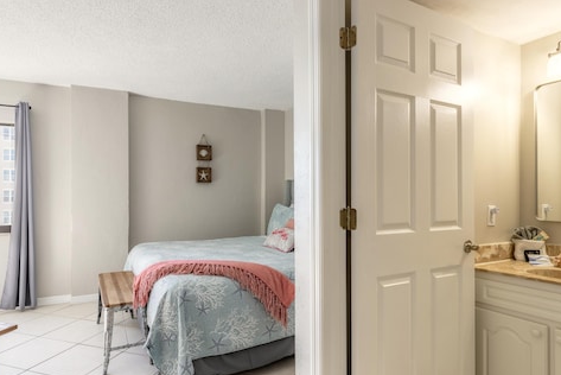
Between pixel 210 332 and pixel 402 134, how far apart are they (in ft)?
5.24

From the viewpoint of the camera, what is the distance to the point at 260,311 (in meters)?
2.45

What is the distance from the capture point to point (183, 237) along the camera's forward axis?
4646 mm

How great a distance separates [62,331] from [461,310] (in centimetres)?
315

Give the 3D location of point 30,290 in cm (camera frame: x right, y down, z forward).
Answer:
(-262, 107, 366)

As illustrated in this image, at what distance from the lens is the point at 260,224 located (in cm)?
520

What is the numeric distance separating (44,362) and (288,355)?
1774mm

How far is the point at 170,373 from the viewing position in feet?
7.00

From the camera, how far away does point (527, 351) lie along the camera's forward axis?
6.24 ft

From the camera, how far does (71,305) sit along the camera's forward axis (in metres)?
3.85

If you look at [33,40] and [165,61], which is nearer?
[33,40]

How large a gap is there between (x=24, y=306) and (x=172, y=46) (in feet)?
9.97

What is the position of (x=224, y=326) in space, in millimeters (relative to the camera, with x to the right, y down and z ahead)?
(-358, 883, 2310)

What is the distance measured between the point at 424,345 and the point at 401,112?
3.51ft

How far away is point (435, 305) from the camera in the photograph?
1796 millimetres

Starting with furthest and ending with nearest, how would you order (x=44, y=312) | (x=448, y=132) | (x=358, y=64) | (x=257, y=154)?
(x=257, y=154), (x=44, y=312), (x=448, y=132), (x=358, y=64)

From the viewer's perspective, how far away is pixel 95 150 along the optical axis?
4.02 m

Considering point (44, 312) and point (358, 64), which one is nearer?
point (358, 64)

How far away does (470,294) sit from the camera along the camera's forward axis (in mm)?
1951

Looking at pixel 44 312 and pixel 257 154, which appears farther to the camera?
pixel 257 154

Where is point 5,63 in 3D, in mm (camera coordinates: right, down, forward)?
(-2503, -1126, 3211)

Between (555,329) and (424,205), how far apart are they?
84 centimetres

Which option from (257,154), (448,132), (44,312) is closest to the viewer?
(448,132)
